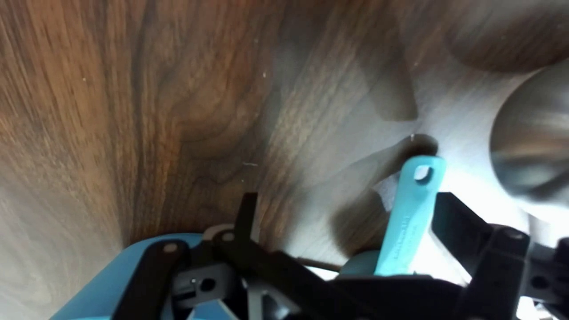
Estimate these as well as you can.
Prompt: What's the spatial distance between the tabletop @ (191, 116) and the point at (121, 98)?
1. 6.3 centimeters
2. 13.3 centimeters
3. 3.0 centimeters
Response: 3

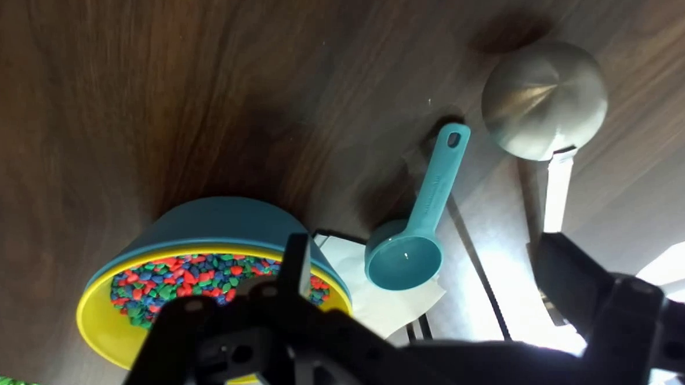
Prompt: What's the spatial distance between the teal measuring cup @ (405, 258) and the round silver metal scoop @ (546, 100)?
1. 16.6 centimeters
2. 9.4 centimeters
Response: 1

